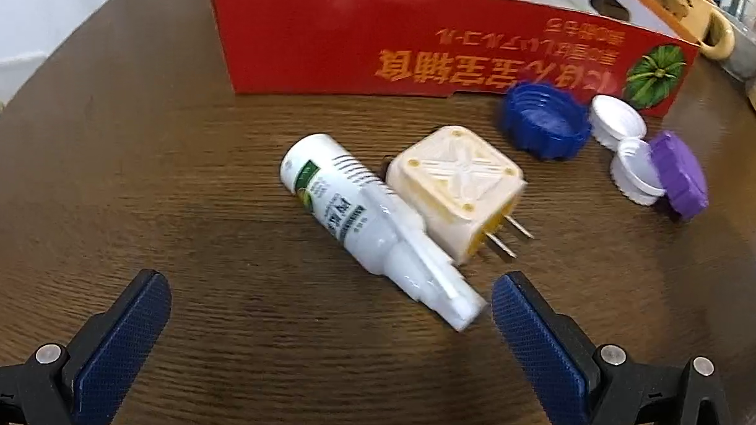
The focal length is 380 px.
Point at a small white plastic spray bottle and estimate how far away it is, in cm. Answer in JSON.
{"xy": [348, 200], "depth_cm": 13.5}
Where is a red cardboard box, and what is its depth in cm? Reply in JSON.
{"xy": [430, 24], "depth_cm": 17.9}
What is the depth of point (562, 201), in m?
0.162
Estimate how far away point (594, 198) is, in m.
0.163
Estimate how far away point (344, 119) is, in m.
0.205
